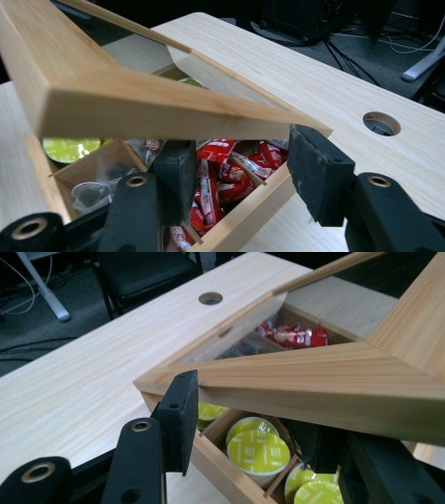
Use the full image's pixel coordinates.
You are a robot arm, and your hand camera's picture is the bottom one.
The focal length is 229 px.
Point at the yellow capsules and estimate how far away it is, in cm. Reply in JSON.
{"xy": [257, 447], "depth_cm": 19.9}
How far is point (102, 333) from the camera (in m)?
0.401
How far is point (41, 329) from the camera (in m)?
1.408
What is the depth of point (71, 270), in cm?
183.9
